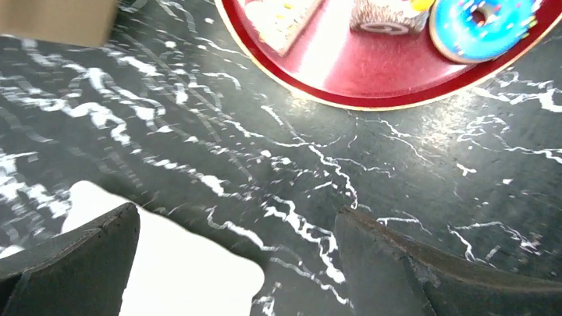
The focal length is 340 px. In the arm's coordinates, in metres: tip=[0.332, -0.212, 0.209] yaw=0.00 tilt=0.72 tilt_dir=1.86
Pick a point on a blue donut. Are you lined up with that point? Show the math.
Blue donut: at (471, 42)
Going straight down, the gripper lands at: (287, 149)
Offset right in the image ≈ 0.144 m
Offset up in the image ≈ 0.093 m
Image right, in the arm's axes = (cos(yaw), sin(yaw)) = (cos(0.00), sin(0.00)) = (1.000, 0.000)
Image up, in the arm's axes = (-sin(yaw), cos(yaw)) = (0.000, 1.000)
Move = offset right × image right + offset up × image up = 0.144 × (1.000, 0.000) + 0.093 × (0.000, 1.000) = (0.144, 0.093) m
Goal = tip + move = (0.332, -0.212) + (0.144, 0.093) = (0.476, -0.119) m
Length of the move = √(0.144² + 0.093²) = 0.171 m
Lined up (within 0.02 m)? 0.171 ≥ 0.02, so no
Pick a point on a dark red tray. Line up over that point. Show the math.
Dark red tray: at (358, 71)
Going straight down, the gripper lands at: (287, 149)
Offset right in the image ≈ 0.064 m
Offset up in the image ≈ 0.075 m
Image right, in the arm's axes = (cos(yaw), sin(yaw)) = (cos(0.00), sin(0.00)) = (1.000, 0.000)
Image up, in the arm's axes = (-sin(yaw), cos(yaw)) = (0.000, 1.000)
Move = offset right × image right + offset up × image up = 0.064 × (1.000, 0.000) + 0.075 × (0.000, 1.000) = (0.064, 0.075) m
Goal = tip + move = (0.332, -0.212) + (0.064, 0.075) = (0.396, -0.137) m
Length of the move = √(0.064² + 0.075²) = 0.099 m
Lined up before the move (within 0.02 m)? 0.099 ≥ 0.02, so no
